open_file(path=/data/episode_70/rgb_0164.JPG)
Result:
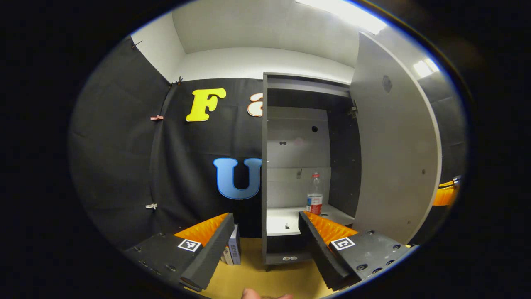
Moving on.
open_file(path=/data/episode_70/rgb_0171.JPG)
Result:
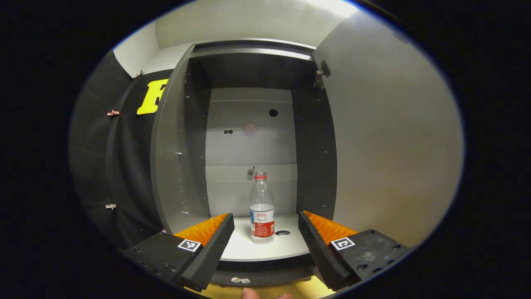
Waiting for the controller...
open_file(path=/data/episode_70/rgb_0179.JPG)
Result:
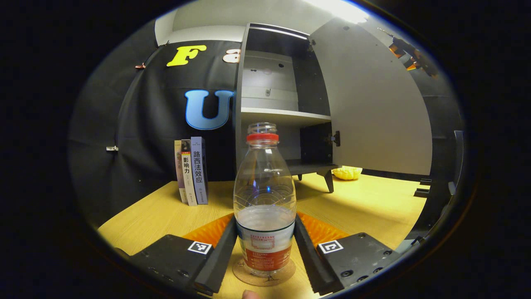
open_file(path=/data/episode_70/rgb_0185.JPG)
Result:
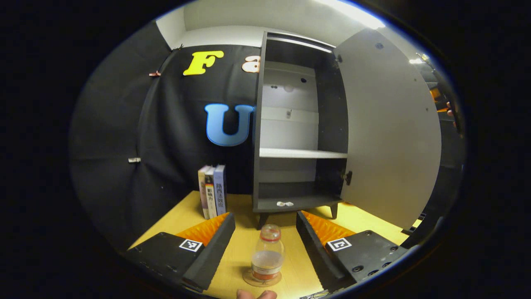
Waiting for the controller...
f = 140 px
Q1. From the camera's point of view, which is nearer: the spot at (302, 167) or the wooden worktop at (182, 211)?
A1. The wooden worktop at (182, 211).

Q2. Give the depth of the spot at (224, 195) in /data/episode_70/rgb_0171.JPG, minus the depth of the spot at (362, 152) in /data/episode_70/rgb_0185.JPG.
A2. 7.1 cm.

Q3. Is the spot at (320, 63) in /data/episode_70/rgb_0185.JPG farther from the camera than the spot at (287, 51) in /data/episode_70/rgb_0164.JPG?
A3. No.

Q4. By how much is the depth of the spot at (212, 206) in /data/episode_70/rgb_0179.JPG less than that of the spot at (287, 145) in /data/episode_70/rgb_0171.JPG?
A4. 9.6 cm.

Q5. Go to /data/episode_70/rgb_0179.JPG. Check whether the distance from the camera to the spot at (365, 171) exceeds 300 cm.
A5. No.

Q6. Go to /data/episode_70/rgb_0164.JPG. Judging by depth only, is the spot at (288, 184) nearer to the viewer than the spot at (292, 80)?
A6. No.

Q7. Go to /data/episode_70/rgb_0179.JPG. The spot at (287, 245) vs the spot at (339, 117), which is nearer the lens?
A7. The spot at (287, 245).

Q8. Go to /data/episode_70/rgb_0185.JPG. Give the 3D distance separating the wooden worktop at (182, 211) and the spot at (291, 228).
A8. 48.7 cm.

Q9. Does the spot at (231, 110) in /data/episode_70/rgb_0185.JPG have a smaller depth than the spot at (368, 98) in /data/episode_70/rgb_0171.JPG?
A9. No.

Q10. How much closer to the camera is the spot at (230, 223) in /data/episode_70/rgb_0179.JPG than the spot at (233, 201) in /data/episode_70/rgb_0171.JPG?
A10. 31.9 cm.

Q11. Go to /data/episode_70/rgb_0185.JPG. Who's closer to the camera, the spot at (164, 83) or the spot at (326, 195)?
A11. The spot at (326, 195).

